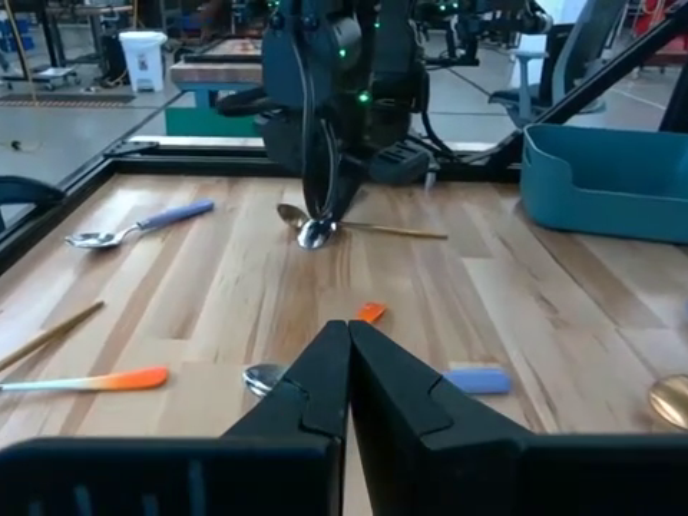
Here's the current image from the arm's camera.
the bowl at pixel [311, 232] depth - 46 centimetres.
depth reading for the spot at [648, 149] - 56 centimetres.
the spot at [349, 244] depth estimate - 46 centimetres.
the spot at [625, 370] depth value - 32 centimetres.
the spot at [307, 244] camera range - 45 centimetres.
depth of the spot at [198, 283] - 39 centimetres.
